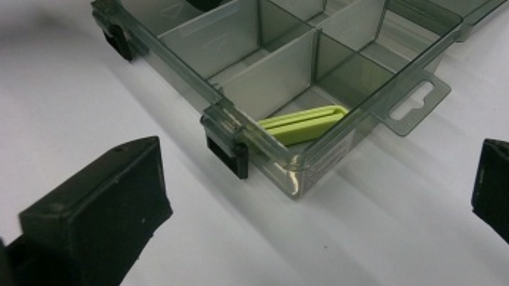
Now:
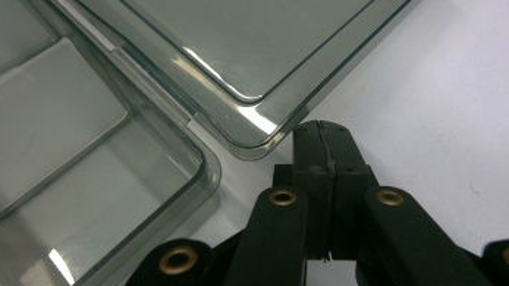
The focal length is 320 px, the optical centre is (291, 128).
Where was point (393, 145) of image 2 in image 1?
out of view
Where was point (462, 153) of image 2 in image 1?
out of view
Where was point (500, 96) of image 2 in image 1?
out of view
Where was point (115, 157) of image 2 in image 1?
[370, 56]
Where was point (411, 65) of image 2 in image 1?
out of view
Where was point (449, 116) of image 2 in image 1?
out of view
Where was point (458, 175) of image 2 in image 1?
out of view
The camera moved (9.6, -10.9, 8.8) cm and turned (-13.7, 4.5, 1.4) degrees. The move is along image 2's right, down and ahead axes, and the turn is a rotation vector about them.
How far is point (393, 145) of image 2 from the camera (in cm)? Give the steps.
Same point in image 1: out of view, so can't triangulate
Depth by eye ≈ 12.0 cm
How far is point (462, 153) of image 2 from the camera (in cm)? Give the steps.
Same point in image 1: out of view, so can't triangulate
Depth by eye ≈ 12.0 cm
